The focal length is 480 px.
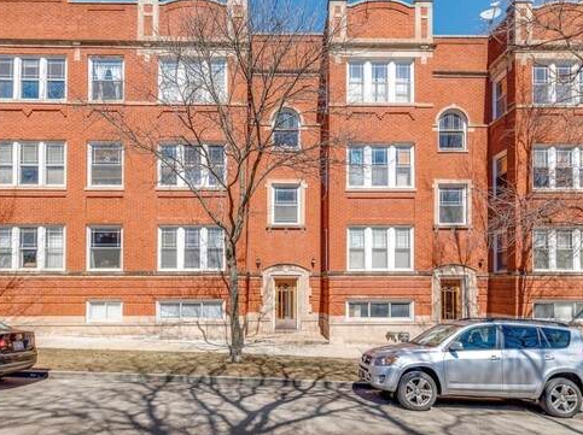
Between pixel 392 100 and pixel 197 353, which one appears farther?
pixel 392 100

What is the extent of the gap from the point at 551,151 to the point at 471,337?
12.5m

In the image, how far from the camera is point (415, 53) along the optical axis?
62.1 ft

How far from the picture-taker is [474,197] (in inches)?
768

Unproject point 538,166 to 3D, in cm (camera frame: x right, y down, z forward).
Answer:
(920, -189, 1795)

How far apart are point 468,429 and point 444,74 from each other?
16293mm

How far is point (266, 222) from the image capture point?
1925 centimetres

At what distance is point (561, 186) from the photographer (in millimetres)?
17772

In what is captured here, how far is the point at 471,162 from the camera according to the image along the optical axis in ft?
65.3

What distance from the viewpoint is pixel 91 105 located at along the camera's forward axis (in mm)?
16370

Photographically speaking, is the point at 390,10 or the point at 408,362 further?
the point at 390,10

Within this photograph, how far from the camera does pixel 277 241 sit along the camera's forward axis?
19.2 metres

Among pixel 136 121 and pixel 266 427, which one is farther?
pixel 136 121

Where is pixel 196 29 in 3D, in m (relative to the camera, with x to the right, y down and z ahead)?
(-2.62, -5.17, 12.99)

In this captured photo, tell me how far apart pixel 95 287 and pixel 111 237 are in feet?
6.39

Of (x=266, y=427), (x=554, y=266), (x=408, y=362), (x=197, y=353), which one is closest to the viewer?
(x=266, y=427)

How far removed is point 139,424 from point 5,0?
1826 cm

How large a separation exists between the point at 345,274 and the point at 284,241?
9.27 ft

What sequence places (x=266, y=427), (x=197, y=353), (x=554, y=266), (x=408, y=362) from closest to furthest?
(x=266, y=427) < (x=408, y=362) < (x=197, y=353) < (x=554, y=266)

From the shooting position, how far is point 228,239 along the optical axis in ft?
46.1

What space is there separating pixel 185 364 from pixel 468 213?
12.9 m

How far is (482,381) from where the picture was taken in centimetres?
863

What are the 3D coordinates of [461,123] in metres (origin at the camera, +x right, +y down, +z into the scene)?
(7.18, -3.98, 20.27)
